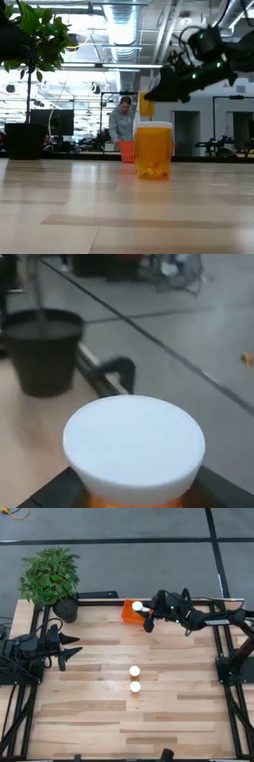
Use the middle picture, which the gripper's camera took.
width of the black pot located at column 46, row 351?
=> 3.5 inches
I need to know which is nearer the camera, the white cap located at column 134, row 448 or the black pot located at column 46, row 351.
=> the white cap
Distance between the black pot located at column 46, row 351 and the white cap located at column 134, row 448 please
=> 12.6 inches
